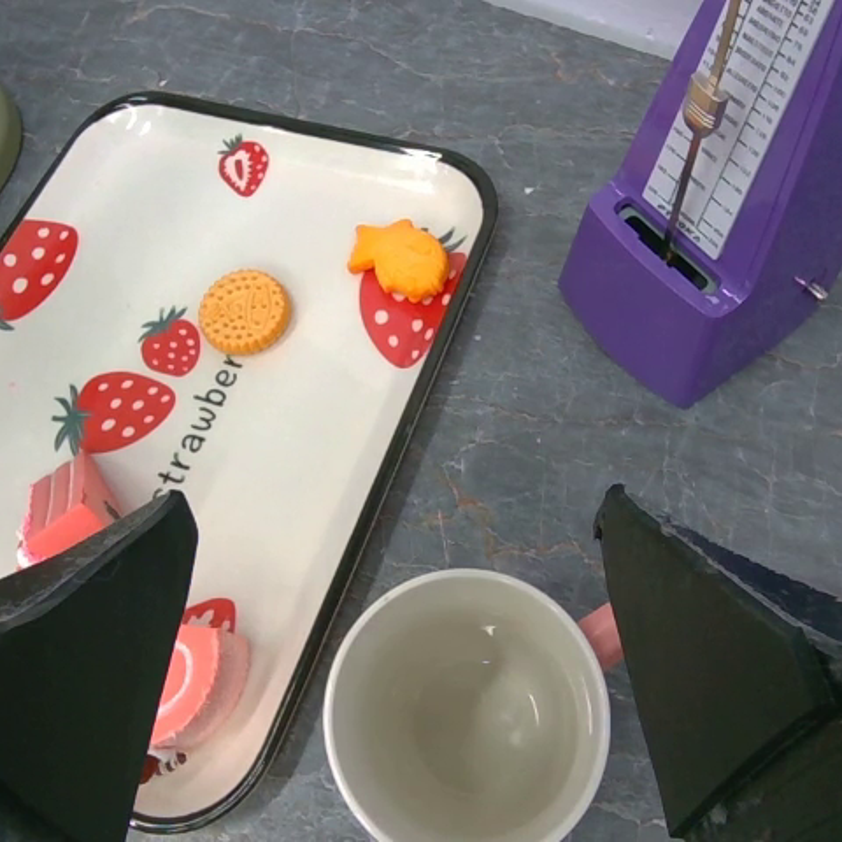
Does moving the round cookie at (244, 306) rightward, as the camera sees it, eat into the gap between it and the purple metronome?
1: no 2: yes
2: yes
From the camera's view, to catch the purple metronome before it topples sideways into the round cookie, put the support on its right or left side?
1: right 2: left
2: left
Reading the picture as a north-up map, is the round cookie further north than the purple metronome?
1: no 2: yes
1: no
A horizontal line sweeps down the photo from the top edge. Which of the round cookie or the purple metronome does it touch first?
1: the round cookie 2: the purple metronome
2: the purple metronome
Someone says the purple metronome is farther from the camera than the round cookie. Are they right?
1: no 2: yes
1: no
